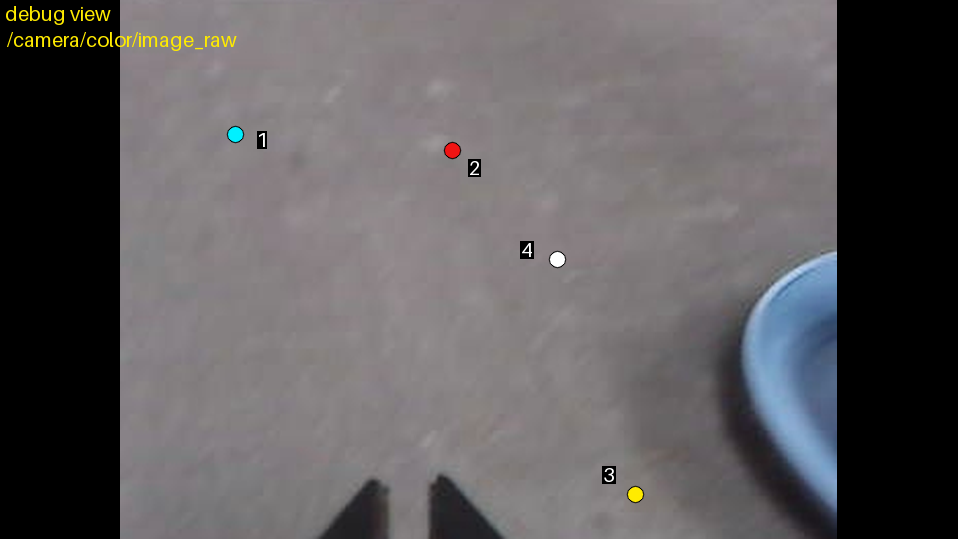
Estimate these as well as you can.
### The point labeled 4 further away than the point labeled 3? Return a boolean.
true

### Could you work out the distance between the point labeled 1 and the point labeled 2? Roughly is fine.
5in

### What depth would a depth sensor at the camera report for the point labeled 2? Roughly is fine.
19in

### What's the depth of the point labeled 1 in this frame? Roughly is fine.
19in

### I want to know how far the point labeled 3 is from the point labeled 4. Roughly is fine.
5in

